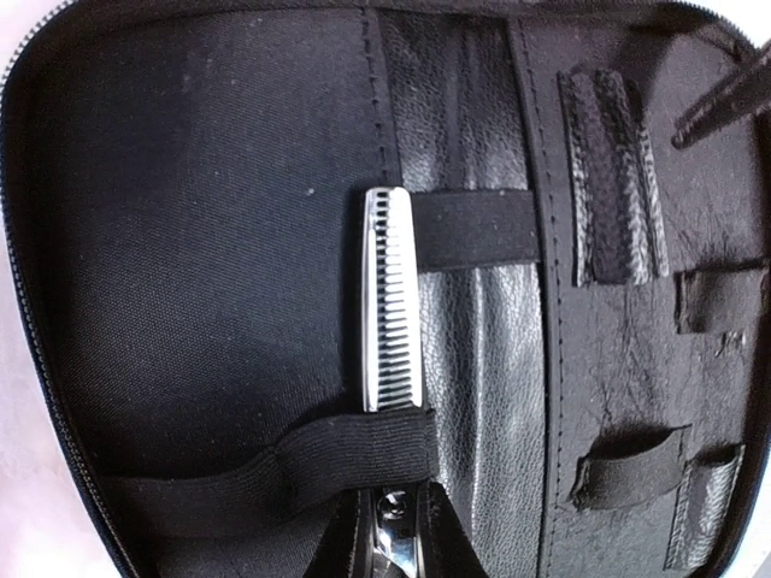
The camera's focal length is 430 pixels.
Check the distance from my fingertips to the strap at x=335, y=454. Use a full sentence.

The Euclidean distance from the gripper fingertips to the strap at x=335, y=454 is 2.0 cm.

